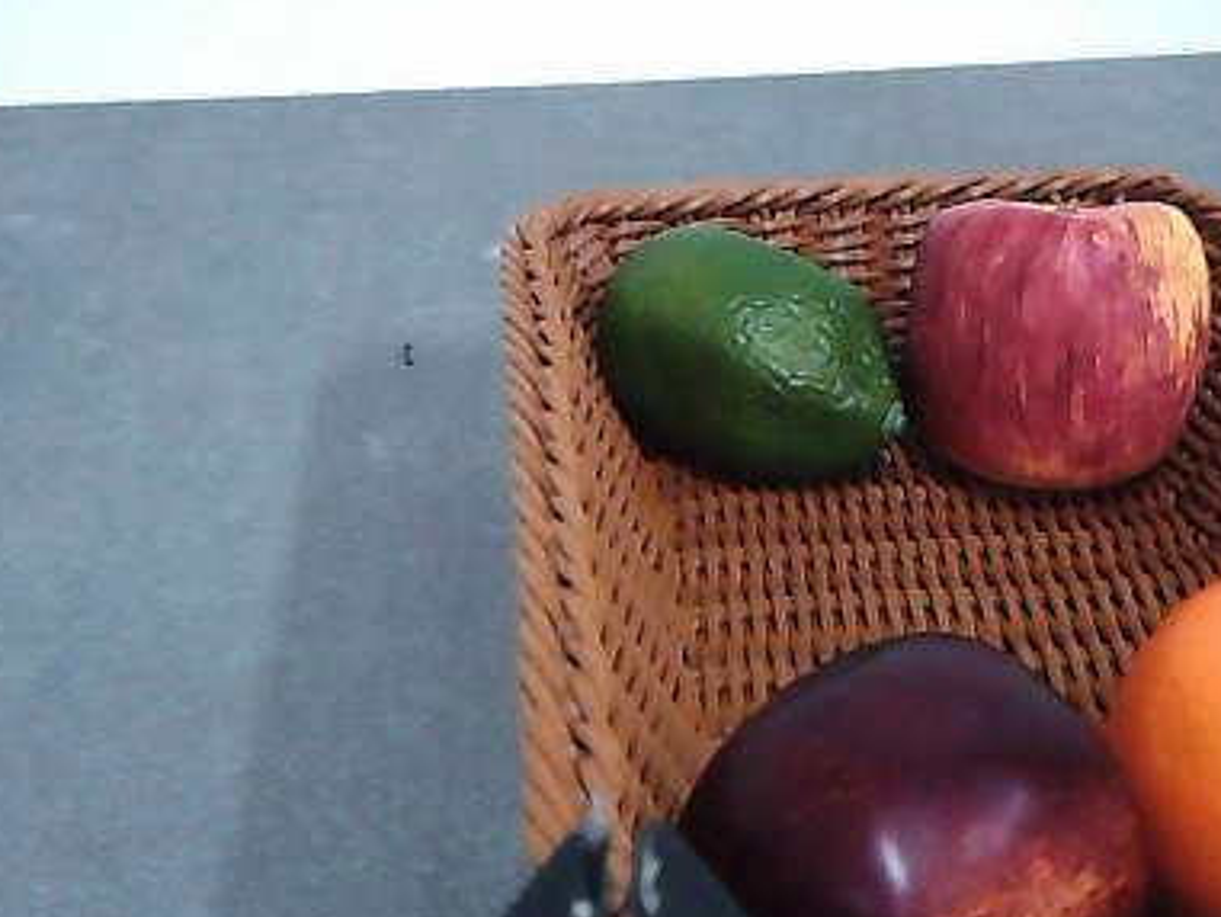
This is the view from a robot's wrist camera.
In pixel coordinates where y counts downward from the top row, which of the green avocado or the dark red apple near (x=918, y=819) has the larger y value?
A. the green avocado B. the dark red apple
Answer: B
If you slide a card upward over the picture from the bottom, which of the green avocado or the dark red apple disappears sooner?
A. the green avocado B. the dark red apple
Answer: B
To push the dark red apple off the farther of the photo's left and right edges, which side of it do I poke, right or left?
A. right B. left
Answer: A
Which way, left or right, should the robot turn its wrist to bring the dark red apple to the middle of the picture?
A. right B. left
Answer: A
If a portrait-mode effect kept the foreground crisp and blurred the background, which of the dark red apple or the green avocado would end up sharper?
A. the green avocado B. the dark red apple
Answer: B
